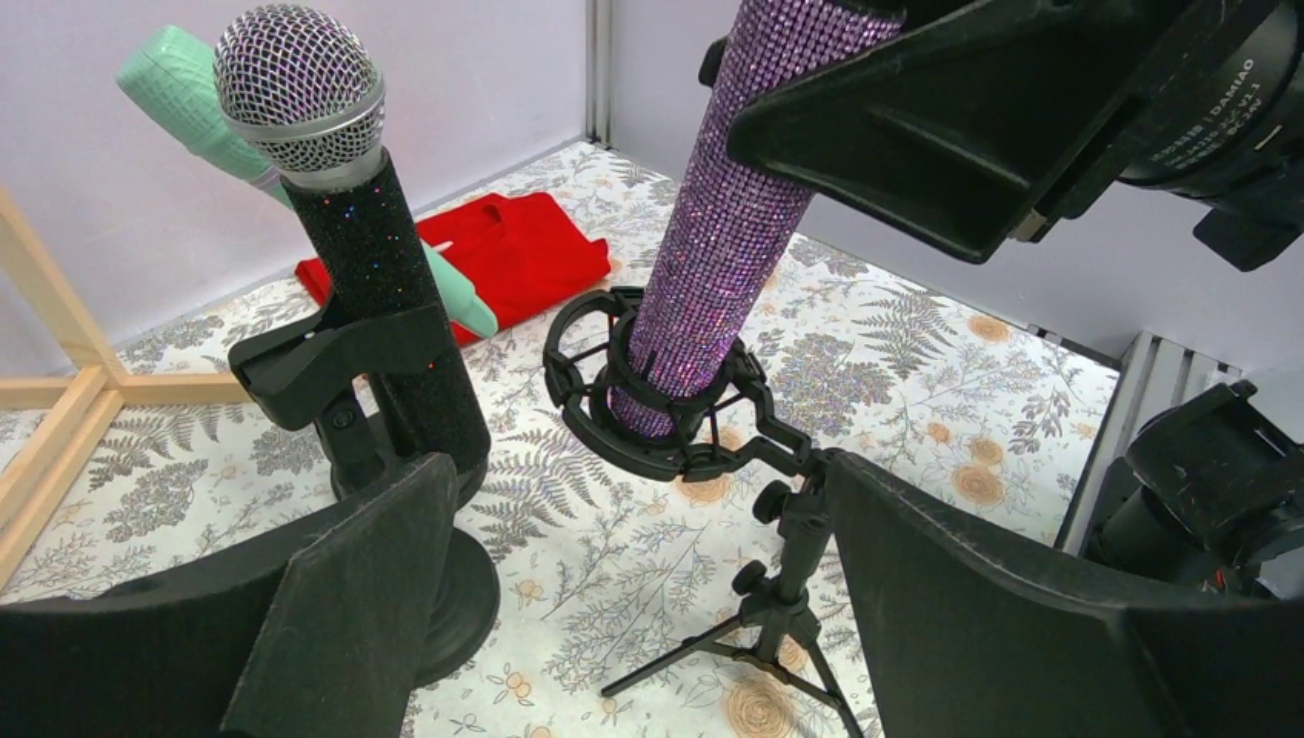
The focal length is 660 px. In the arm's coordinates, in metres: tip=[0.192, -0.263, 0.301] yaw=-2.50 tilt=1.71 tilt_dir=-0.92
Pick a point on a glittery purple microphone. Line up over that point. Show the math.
Glittery purple microphone: at (740, 208)
Where the gripper would land: below the image
Offset right in the image ≈ 0.025 m
Offset up in the image ≈ 0.077 m
Image right, in the arm's axes = (cos(yaw), sin(yaw)) = (cos(-2.50), sin(-2.50)) = (-0.801, -0.598)
Image up, in the arm's axes = (-sin(yaw), cos(yaw)) = (0.598, -0.801)
Move = offset right * image right + offset up * image up = 0.025 * (-0.801, -0.598) + 0.077 * (0.598, -0.801) = (0.026, -0.077) m
New position = tip + move = (0.192, -0.263) + (0.026, -0.077) = (0.218, -0.340) m
Distance to move = sqrt(0.026^2 + (-0.077)^2) = 0.081 m
Already lined up (within 0.02 m)? 0.081 >= 0.02, so no
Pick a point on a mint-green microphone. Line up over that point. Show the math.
Mint-green microphone: at (165, 76)
Where the gripper would land: below the image
Offset right in the image ≈ -0.208 m
Offset up in the image ≈ 0.193 m
Image right, in the arm's axes = (cos(yaw), sin(yaw)) = (cos(-2.50), sin(-2.50)) = (-0.801, -0.598)
Image up, in the arm's axes = (-sin(yaw), cos(yaw)) = (0.598, -0.801)
Move = offset right * image right + offset up * image up = -0.208 * (-0.801, -0.598) + 0.193 * (0.598, -0.801) = (0.282, -0.030) m
New position = tip + move = (0.192, -0.263) + (0.282, -0.030) = (0.474, -0.293) m
Distance to move = sqrt(0.282^2 + (-0.030)^2) = 0.284 m
Already lined up (within 0.02 m)? 0.284 >= 0.02, so no
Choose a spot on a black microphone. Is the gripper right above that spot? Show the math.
Black microphone: at (300, 83)
Where the gripper would land: below the image
Offset right in the image ≈ -0.110 m
Offset up in the image ≈ 0.111 m
Image right, in the arm's axes = (cos(yaw), sin(yaw)) = (cos(-2.50), sin(-2.50)) = (-0.801, -0.598)
Image up, in the arm's axes = (-sin(yaw), cos(yaw)) = (0.598, -0.801)
Move = offset right * image right + offset up * image up = -0.110 * (-0.801, -0.598) + 0.111 * (0.598, -0.801) = (0.154, -0.023) m
New position = tip + move = (0.192, -0.263) + (0.154, -0.023) = (0.346, -0.286) m
Distance to move = sqrt(0.154^2 + (-0.023)^2) = 0.156 m
Lined up (within 0.02 m)? 0.156 >= 0.02, so no
